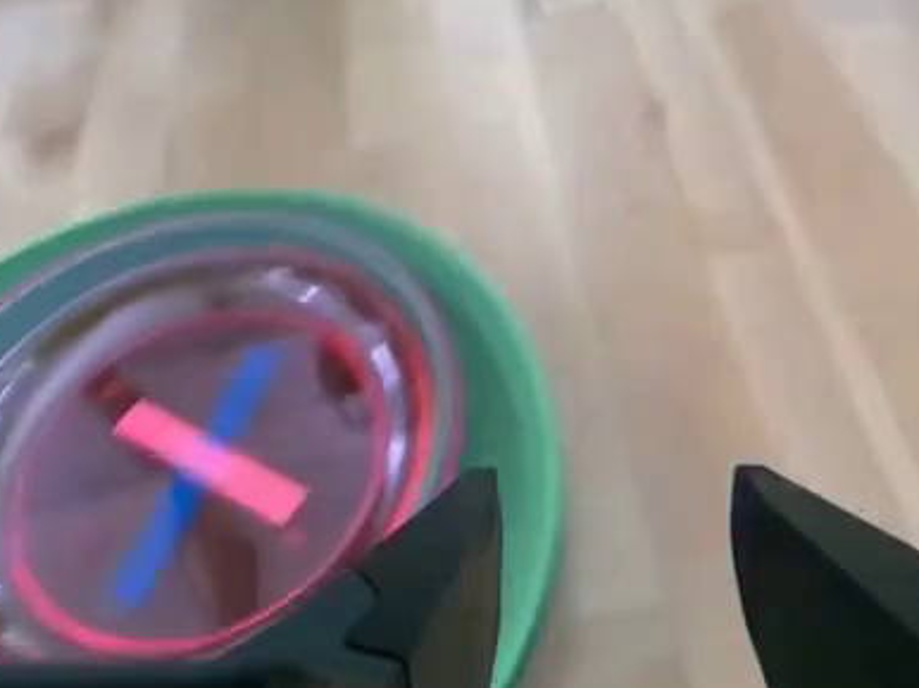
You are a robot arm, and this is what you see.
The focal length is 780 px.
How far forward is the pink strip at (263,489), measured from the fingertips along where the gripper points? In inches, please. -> 4.5 in
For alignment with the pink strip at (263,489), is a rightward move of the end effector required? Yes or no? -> no
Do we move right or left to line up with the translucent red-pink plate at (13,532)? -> left
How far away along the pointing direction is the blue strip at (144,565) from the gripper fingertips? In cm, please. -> 9.7 cm
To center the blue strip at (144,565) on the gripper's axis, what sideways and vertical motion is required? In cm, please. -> 12.5 cm to the left, 7.3 cm down
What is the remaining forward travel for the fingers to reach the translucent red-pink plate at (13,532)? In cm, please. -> 10.4 cm
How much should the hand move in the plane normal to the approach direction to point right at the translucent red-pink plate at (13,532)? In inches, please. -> 6.5 in to the left, 2.6 in down
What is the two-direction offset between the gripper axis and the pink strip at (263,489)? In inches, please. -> 3.7 in to the left, 2.2 in down
